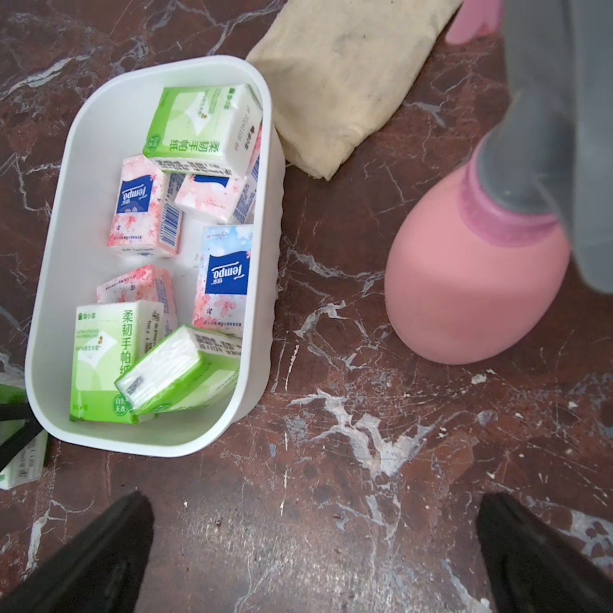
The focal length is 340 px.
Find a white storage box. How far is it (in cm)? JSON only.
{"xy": [109, 128], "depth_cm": 27.9}
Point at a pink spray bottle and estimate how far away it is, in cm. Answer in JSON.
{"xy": [555, 188], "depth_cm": 7.1}
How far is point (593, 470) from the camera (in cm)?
19.9
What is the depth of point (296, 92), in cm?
28.5
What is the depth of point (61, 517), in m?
0.280
